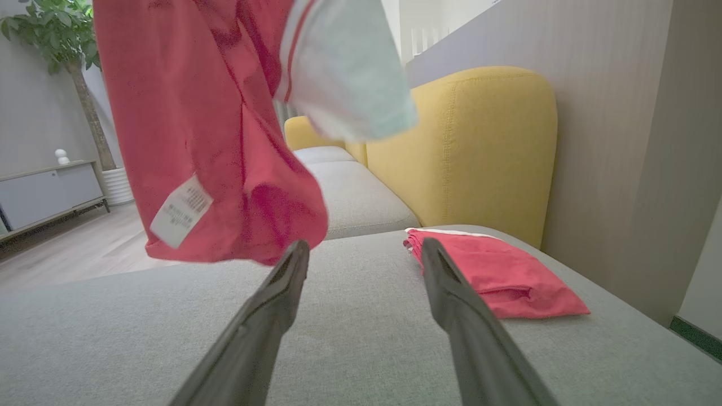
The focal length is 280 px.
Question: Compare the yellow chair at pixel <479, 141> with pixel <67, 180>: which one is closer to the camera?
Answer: The yellow chair at pixel <479, 141>.

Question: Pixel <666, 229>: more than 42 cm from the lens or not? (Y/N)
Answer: Y.

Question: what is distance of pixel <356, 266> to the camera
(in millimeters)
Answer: Roughly 408 mm.

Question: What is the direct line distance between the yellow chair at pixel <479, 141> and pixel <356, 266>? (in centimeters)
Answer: Roughly 42.0 cm.

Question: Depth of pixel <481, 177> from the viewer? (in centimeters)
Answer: Roughly 64.1 cm.

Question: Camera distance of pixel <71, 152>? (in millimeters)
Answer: Roughly 2487 mm.

